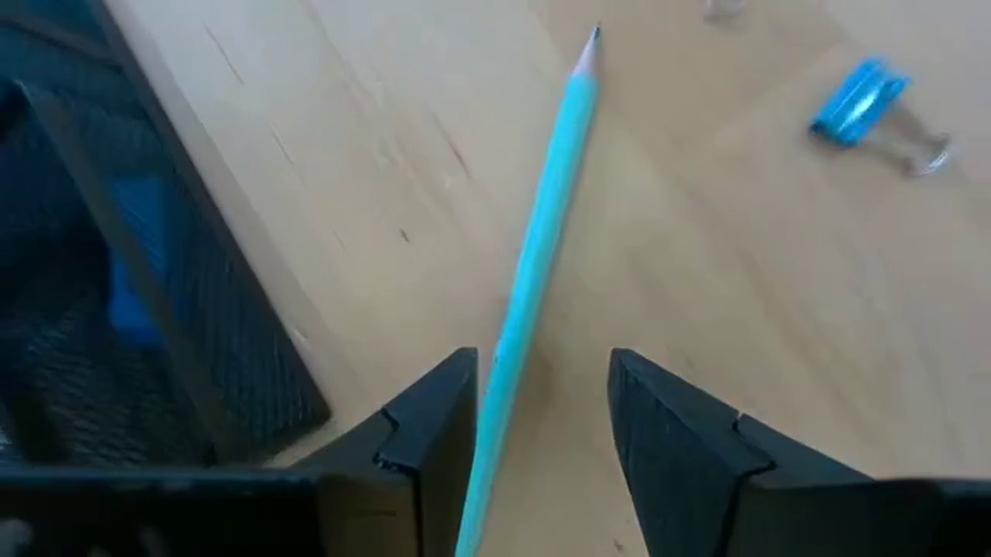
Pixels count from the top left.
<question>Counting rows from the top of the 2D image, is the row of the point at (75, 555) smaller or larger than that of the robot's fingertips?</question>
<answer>Larger.</answer>
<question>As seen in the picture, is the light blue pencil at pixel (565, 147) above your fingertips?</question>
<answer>Yes.</answer>
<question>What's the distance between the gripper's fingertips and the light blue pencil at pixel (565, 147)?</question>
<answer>About 5.3 centimeters.</answer>
